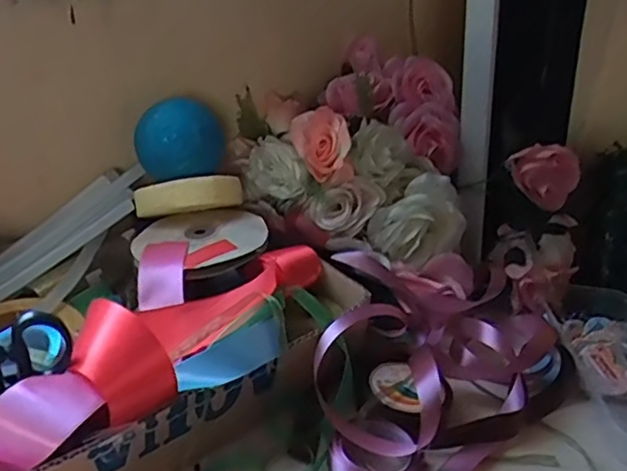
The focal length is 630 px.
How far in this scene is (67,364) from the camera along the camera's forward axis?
36.1 centimetres

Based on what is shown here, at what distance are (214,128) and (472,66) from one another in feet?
1.067

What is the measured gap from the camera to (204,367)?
428mm

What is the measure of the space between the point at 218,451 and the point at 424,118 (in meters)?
0.459

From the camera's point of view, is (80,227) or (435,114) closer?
(80,227)

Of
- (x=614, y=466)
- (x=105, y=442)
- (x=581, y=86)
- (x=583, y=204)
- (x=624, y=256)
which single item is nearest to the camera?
(x=105, y=442)

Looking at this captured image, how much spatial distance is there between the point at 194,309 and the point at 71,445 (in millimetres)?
157

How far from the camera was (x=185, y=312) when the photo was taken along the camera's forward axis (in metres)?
0.481

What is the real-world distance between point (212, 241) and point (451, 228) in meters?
0.240

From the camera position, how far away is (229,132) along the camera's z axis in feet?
2.402

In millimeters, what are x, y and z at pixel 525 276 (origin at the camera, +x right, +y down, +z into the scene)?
(216, 42, 646)

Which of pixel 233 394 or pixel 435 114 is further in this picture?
pixel 435 114

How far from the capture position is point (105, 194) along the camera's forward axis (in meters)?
0.588

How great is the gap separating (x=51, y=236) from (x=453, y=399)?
0.371 meters

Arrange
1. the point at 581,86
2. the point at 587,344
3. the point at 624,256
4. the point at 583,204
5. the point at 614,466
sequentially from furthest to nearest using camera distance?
the point at 581,86 > the point at 583,204 > the point at 624,256 > the point at 587,344 > the point at 614,466

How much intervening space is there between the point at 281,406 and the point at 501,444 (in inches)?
6.72

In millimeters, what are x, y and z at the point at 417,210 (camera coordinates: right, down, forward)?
(105, -25, 633)

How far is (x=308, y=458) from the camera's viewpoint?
44.2 centimetres

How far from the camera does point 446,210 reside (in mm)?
626

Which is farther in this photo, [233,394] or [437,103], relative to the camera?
[437,103]

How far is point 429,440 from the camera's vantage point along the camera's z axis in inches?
17.13

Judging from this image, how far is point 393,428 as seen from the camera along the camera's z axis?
1.494ft

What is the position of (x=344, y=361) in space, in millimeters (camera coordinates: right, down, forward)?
(24, 95, 477)
